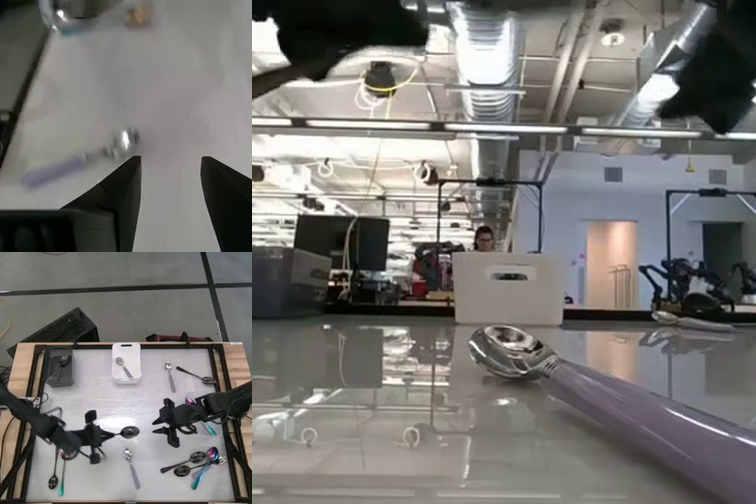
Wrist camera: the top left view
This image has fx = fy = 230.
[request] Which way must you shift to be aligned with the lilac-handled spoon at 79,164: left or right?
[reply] left
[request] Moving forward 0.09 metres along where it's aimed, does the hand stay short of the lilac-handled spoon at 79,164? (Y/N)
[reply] Y.
